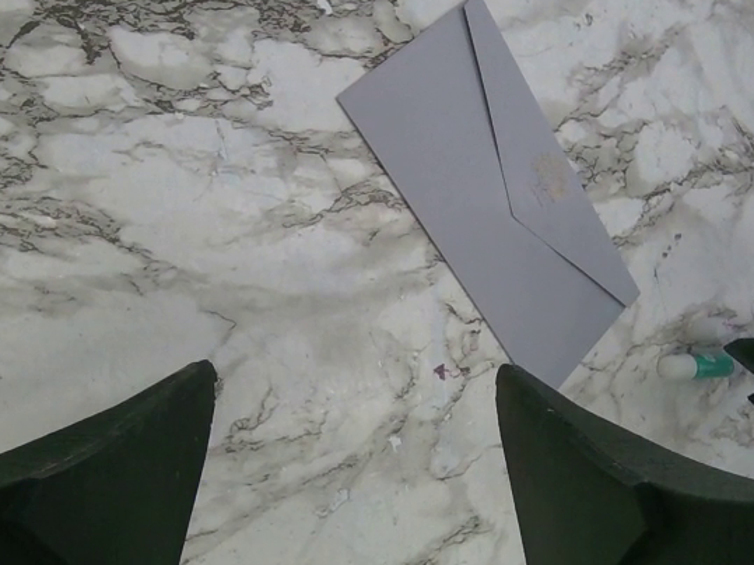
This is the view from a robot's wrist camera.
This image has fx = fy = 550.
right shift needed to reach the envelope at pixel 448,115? yes
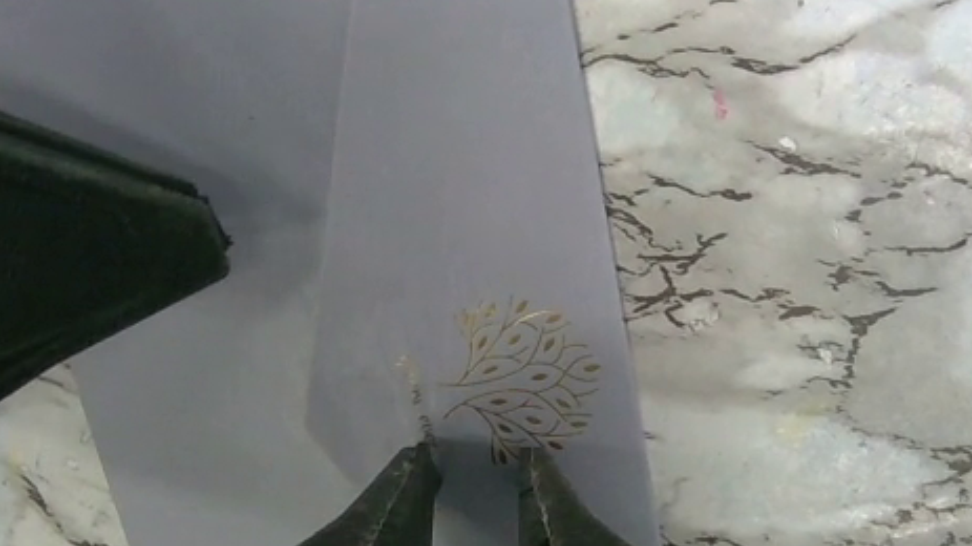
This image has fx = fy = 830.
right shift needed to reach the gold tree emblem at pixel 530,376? yes
